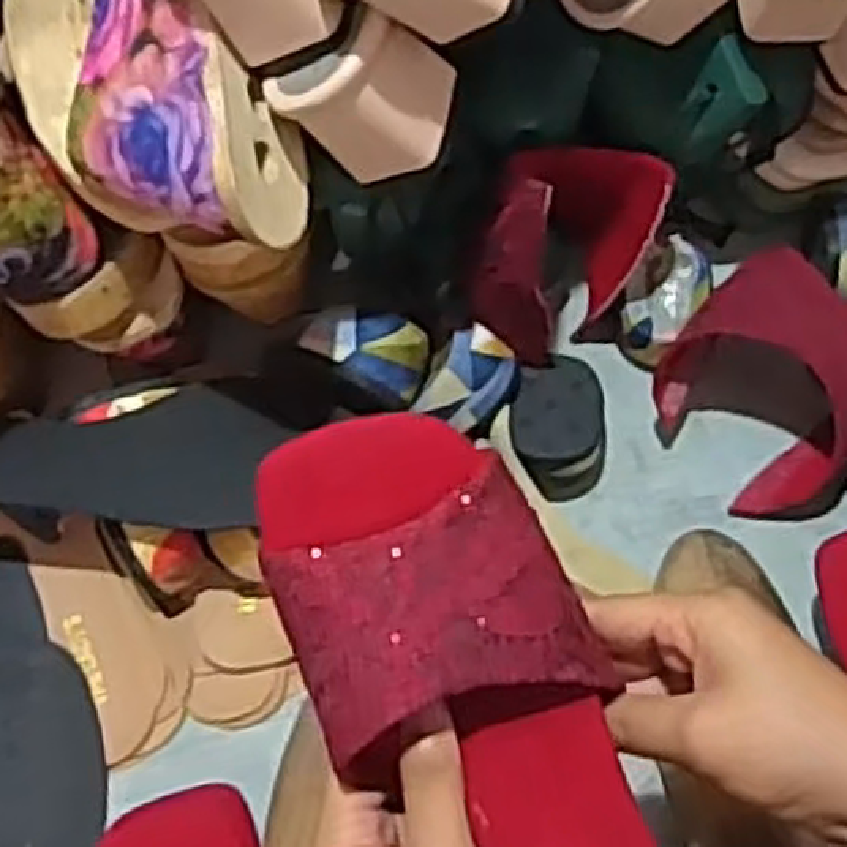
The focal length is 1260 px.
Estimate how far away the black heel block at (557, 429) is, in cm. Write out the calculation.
Endpoints: (560, 355), (560, 502)
True size ≈ 7.2 cm
Size in pixels = 502 - 355 = 147 px
Distance = focal length * true size / size in pixels = 1260 * 7.2 / 147 = 61.7 cm
